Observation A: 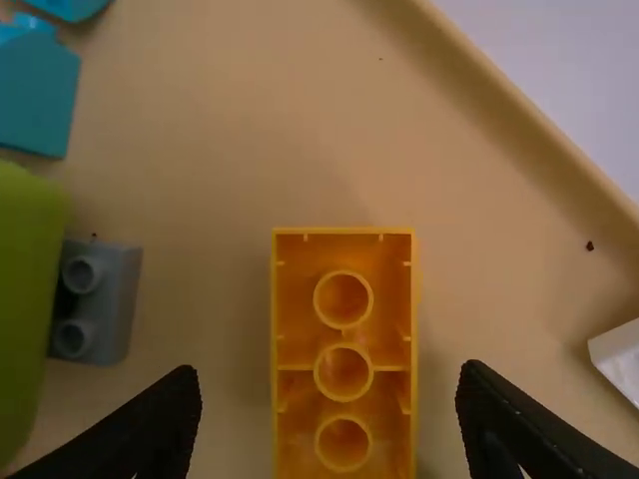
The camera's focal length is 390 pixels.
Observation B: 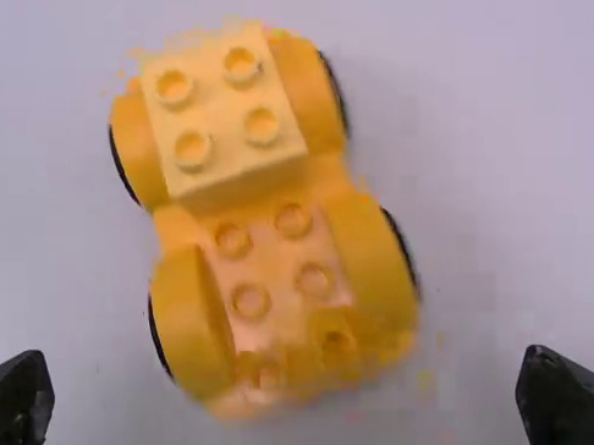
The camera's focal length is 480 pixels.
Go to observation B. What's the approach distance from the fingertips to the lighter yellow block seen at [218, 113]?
Counting only the direction the gripper points, the lighter yellow block seen at [218, 113] is ahead of the jaw tips by 1.3 inches.
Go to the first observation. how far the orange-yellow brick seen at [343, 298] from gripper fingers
The gap from the gripper tips to the orange-yellow brick seen at [343, 298] is around 0.9 inches.
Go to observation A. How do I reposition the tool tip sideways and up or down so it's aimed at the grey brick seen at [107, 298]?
To line the gripper up with the grey brick seen at [107, 298], it should move 2.4 inches to the left and 0.5 inches up.
